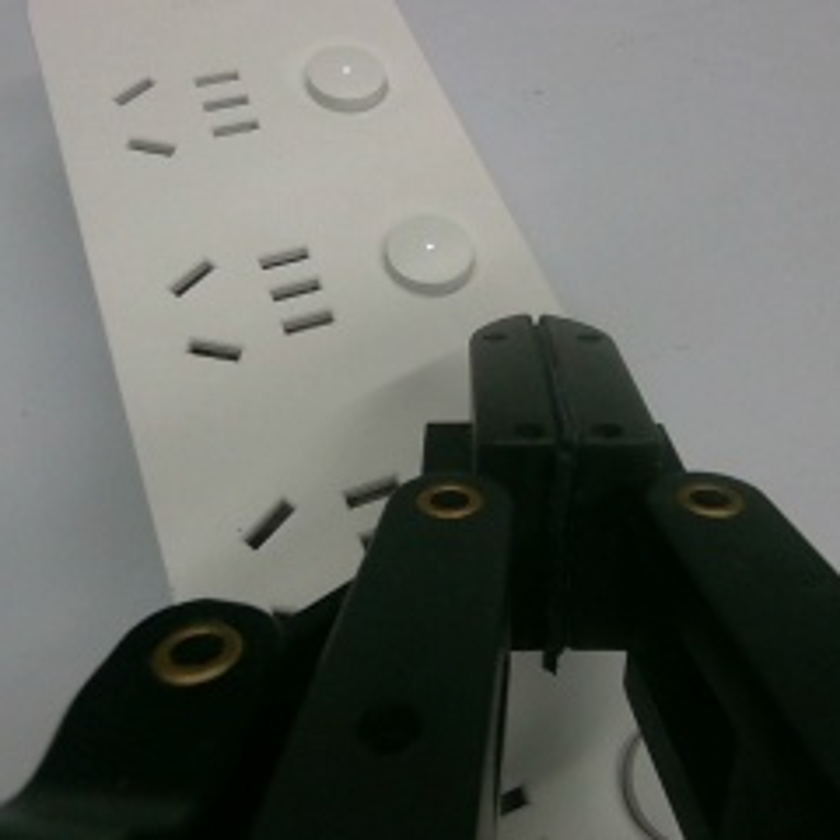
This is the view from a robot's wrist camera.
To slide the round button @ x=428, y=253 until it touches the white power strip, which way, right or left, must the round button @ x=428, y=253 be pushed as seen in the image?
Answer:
left
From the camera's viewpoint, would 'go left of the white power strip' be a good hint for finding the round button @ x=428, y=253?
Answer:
no
